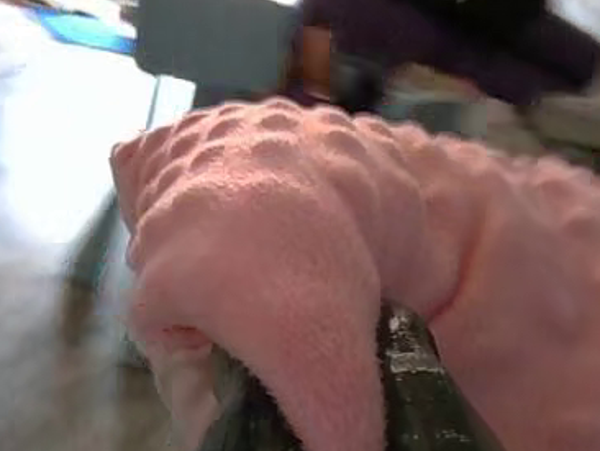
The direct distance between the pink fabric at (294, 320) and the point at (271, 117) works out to 0.075 m.
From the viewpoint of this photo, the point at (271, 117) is 0.136 m away.
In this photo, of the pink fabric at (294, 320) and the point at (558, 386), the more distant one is the point at (558, 386).
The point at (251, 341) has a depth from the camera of 0.068 m.
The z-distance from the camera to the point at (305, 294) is 0.070 m.
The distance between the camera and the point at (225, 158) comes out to 0.110 m.
